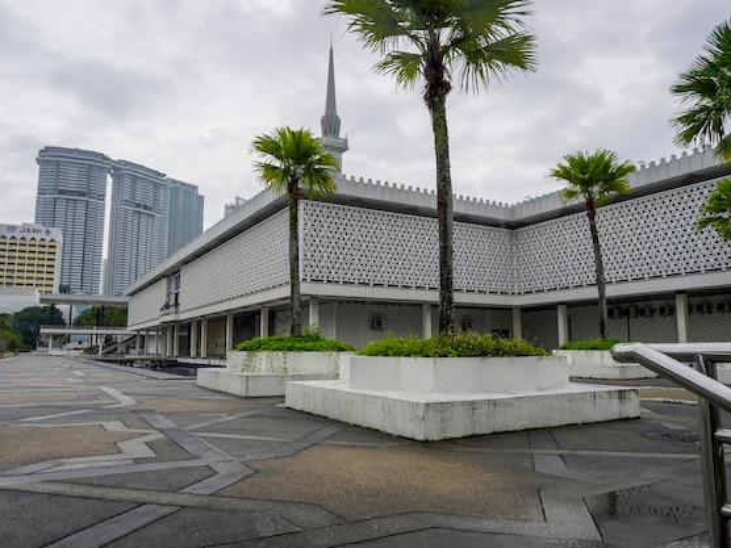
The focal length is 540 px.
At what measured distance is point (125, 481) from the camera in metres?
4.78

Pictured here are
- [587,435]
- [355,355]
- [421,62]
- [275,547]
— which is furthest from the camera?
[421,62]

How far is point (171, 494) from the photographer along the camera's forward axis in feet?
14.3

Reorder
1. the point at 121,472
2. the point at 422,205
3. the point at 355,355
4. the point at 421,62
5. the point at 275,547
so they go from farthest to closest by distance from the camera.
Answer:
the point at 422,205
the point at 421,62
the point at 355,355
the point at 121,472
the point at 275,547

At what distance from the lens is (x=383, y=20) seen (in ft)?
35.8

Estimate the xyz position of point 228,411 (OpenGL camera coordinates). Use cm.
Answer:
(-259, -259, -1015)

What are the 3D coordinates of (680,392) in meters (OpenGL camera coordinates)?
(8.23, -3.10, -14.30)

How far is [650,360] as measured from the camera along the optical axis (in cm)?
167

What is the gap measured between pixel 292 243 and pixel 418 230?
20283mm

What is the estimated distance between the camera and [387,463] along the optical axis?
18.8ft

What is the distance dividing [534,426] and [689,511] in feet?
13.1

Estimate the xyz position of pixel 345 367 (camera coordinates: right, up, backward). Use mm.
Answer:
(-406, -1845, -10706)

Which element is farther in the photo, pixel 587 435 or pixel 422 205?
pixel 422 205

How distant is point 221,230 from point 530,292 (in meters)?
23.7

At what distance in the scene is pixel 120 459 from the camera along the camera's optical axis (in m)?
5.73

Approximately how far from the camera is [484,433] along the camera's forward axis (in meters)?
7.49

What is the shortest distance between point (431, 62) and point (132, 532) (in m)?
9.79

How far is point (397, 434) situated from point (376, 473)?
2.21 metres

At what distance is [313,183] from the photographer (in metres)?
18.4

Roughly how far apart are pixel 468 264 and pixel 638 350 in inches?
1460

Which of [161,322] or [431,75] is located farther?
[161,322]

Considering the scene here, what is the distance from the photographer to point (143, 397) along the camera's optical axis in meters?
13.0

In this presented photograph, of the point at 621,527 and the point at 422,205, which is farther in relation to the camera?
the point at 422,205
